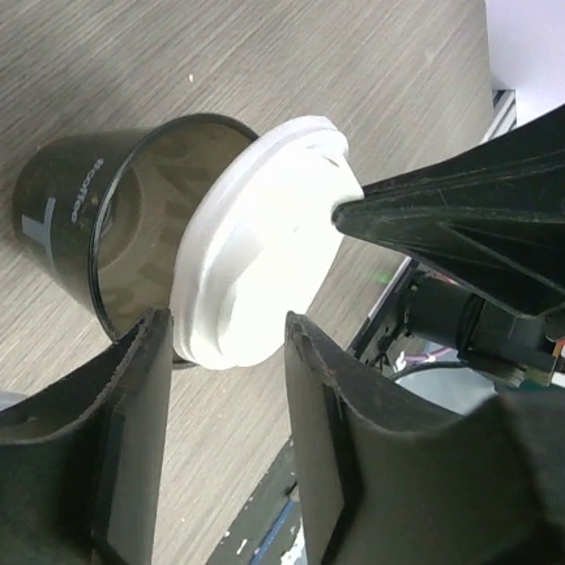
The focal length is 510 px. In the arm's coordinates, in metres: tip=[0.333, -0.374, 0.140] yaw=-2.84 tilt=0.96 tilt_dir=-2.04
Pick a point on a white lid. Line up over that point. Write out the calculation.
White lid: at (261, 242)
Spot straight below the gripper: (227, 317)
Offset right in the image ≈ 0.006 m
Offset up in the image ≈ 0.022 m
Image right, in the arm's axes = (cos(yaw), sin(yaw)) = (cos(-2.84), sin(-2.84)) = (-0.955, -0.297)
Image up, in the arm's axes = (-sin(yaw), cos(yaw)) = (0.297, -0.955)
Move = offset right × image right + offset up × image up = 0.006 × (-0.955, -0.297) + 0.022 × (0.297, -0.955) = (0.001, -0.023) m
Target = tip + move = (0.333, -0.374) + (0.001, -0.023) = (0.334, -0.397) m
Length of the move = √(0.001² + (-0.023)²) = 0.023 m
Lined up already (within 0.02 m)? 0.023 ≥ 0.02, so no
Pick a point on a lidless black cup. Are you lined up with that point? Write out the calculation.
Lidless black cup: at (105, 200)
Spot straight below the gripper: (227, 317)
Offset right in the image ≈ -0.015 m
Offset up in the image ≈ 0.031 m
Image right, in the arm's axes = (cos(yaw), sin(yaw)) = (cos(-2.84), sin(-2.84)) = (-0.955, -0.297)
Image up, in the arm's axes = (-sin(yaw), cos(yaw)) = (0.297, -0.955)
Move = offset right × image right + offset up × image up = -0.015 × (-0.955, -0.297) + 0.031 × (0.297, -0.955) = (0.024, -0.025) m
Target = tip + move = (0.333, -0.374) + (0.024, -0.025) = (0.357, -0.399) m
Length of the move = √(0.024² + (-0.025)²) = 0.035 m
Lined up (within 0.02 m)? 0.035 ≥ 0.02, so no
